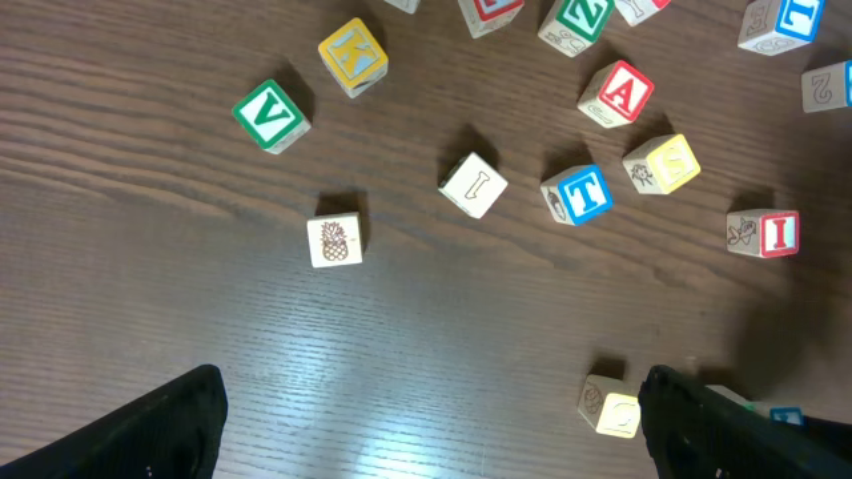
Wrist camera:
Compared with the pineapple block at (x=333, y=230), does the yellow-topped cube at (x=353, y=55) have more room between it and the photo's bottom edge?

yes

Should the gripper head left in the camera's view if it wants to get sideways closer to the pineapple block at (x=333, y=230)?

yes

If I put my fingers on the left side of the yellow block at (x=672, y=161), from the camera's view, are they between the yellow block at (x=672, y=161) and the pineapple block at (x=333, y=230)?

yes

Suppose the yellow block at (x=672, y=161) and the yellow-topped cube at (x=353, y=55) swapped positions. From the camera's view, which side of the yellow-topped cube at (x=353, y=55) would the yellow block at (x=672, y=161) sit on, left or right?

left

